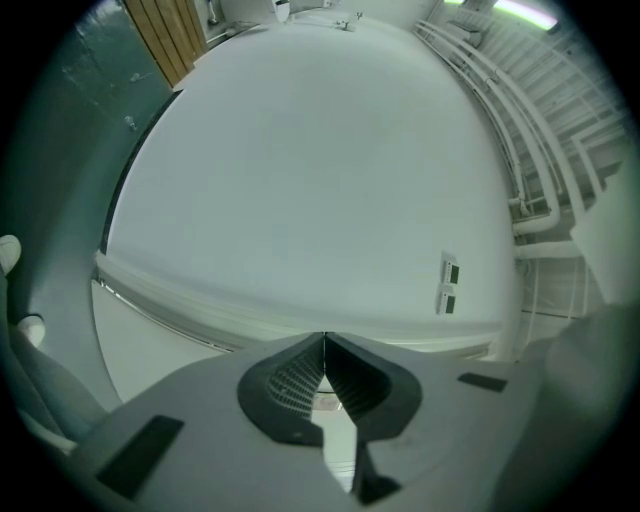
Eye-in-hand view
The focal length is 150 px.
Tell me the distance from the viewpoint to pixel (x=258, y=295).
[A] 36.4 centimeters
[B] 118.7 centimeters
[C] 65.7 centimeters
[A]
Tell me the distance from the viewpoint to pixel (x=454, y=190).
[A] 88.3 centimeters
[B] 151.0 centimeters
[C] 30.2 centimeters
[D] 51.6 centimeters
[D]
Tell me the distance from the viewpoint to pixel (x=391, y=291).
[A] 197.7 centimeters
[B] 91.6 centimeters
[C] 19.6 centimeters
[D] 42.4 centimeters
[D]
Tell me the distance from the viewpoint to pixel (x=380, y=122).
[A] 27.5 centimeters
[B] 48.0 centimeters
[B]
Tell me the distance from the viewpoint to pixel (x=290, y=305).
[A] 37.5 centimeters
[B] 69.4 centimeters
[A]
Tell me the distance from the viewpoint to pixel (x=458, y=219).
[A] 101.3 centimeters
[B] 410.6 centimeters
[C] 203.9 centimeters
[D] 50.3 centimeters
[D]
